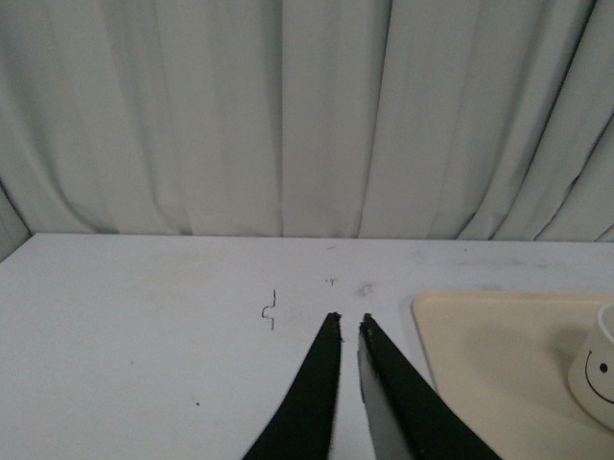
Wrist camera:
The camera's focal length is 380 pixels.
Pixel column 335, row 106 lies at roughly 0.47 m from the camera.
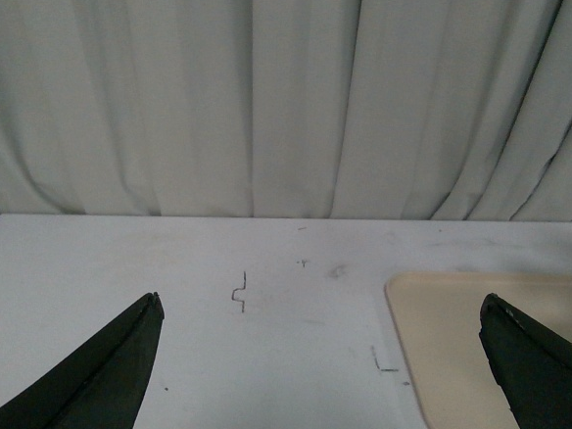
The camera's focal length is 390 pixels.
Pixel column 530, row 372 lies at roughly 0.08 m from the camera.
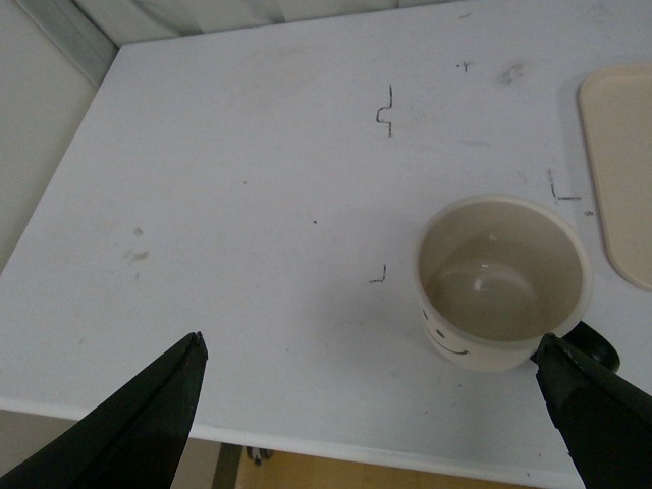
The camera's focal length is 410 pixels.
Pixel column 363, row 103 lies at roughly 0.43 m from the camera.
